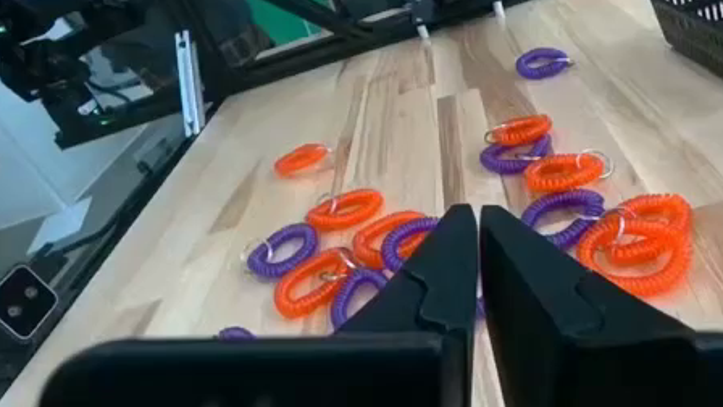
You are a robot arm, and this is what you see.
From the camera's view, is the claim 'the purple keychain at <551, 58> is not right of the orange spring keychain at <351, 207>' mistaken? Answer: yes
If this photo were flipped upside down, would the purple keychain at <551, 58> appear above the orange spring keychain at <351, 207>? Answer: no
Switching this landscape shot to portrait by rotating it 90 degrees to the left, is the orange spring keychain at <351, 207> above or below the purple keychain at <551, 58>? Answer: below
